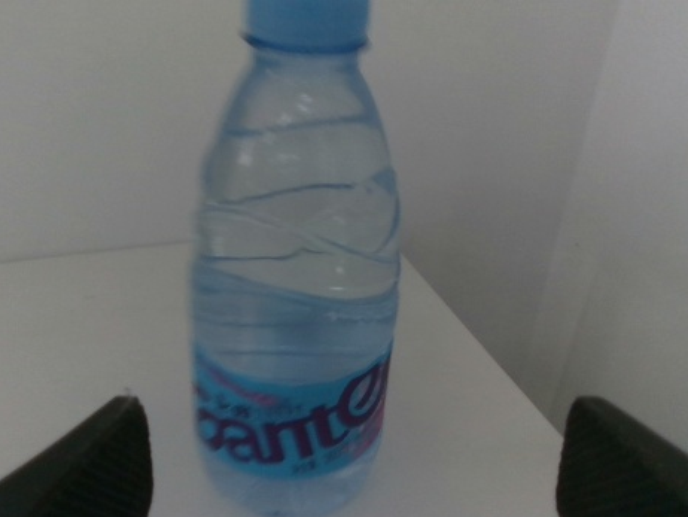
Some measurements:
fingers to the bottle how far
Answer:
84 mm
